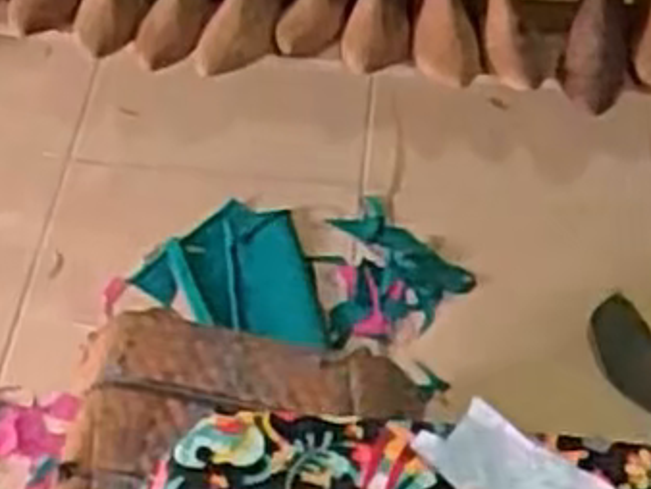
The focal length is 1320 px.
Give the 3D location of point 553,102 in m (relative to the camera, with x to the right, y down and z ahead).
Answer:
(0.305, -0.189, 1.756)

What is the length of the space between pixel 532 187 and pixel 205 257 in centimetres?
43.6

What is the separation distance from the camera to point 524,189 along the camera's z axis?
1.727 metres

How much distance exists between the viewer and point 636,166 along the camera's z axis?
171.5 centimetres

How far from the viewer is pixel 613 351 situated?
5.184 feet

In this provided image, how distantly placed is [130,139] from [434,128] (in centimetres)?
41.8

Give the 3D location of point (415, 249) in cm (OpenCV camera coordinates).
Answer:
(11.1, 0.5, 164.2)

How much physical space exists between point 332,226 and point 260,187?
0.162 meters

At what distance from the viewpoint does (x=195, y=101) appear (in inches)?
71.51

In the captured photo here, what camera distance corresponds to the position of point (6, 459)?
1.435 m

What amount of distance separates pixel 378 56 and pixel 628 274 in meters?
0.420

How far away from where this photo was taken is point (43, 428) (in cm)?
149.2

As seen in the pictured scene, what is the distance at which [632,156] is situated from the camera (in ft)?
5.646

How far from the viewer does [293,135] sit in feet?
5.874

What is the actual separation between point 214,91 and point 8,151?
29.3cm

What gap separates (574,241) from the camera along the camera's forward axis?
5.576ft

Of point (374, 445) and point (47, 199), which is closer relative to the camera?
point (374, 445)

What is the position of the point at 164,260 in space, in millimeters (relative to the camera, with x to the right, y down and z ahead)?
(-202, 20, 1661)

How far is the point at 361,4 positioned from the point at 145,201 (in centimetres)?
43.3
